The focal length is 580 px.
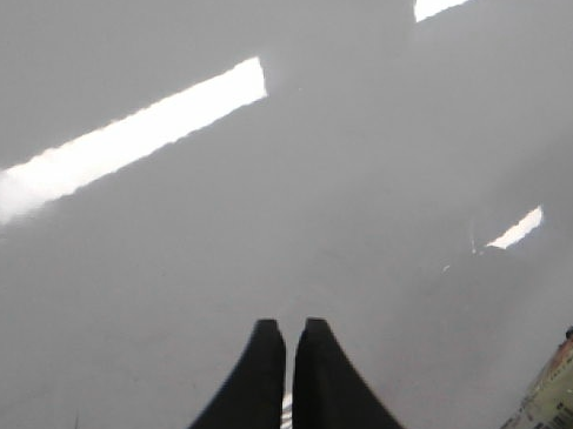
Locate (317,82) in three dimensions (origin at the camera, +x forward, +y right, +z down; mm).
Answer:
(381, 20, -87)

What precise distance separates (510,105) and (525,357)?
0.181 m

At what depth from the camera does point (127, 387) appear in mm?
278

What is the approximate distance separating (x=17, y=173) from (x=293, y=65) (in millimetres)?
181

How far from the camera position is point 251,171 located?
340mm

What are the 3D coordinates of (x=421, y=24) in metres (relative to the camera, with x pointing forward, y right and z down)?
(0.428, 0.101, -0.142)

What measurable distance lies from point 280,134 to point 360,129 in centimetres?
5.5

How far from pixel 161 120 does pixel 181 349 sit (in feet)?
0.437

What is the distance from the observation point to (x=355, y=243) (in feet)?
1.115

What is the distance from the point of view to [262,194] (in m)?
0.336

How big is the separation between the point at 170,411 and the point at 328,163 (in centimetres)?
16.8

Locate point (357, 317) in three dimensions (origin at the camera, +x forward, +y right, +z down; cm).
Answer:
(32.2, 3.9, 5.7)

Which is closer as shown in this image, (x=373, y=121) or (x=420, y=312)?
(x=420, y=312)

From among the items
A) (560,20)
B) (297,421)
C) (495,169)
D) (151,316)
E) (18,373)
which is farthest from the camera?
(560,20)

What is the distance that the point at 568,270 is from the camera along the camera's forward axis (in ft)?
1.222

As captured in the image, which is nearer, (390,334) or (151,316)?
(151,316)

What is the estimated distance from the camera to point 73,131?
323 mm

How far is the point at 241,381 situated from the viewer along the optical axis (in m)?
0.088

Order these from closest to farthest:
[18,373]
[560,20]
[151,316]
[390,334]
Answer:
[18,373] < [151,316] < [390,334] < [560,20]

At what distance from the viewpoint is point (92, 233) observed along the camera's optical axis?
0.302m

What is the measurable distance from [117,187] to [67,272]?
0.052m

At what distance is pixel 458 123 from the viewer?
39.8 cm

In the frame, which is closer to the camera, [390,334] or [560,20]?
[390,334]
